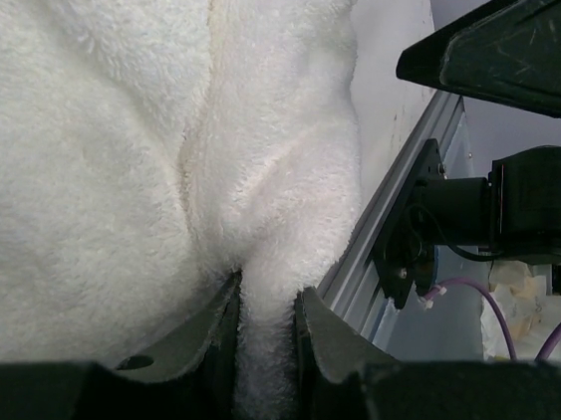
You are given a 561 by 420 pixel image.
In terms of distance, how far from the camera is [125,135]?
5.02 inches

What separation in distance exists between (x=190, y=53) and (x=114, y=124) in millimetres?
36

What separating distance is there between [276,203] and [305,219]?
0.01 meters

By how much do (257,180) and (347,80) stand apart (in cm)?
5.6

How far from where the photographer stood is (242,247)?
131mm

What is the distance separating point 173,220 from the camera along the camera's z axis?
0.457ft

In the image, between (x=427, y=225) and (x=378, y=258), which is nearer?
(x=378, y=258)

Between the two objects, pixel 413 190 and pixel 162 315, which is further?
pixel 413 190

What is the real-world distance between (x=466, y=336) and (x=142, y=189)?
0.59 m

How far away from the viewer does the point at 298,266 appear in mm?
120

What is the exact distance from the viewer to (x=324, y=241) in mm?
125

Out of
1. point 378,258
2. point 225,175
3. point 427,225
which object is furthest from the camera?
point 427,225

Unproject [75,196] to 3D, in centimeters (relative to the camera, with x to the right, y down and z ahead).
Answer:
(-6.1, -0.4, 11.6)

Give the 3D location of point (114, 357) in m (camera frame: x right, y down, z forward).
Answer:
(-0.055, 0.049, 0.128)

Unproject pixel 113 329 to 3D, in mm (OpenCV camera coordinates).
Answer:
(-54, 39, 125)

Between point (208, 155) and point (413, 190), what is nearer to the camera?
point (208, 155)

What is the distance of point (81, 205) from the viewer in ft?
0.39

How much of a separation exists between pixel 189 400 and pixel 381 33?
339mm

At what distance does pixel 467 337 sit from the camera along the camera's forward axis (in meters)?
0.58

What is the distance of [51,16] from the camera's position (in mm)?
111

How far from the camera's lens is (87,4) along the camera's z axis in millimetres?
114

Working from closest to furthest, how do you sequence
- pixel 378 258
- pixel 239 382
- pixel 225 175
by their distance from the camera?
pixel 239 382
pixel 225 175
pixel 378 258

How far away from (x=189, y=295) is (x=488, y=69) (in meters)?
0.12
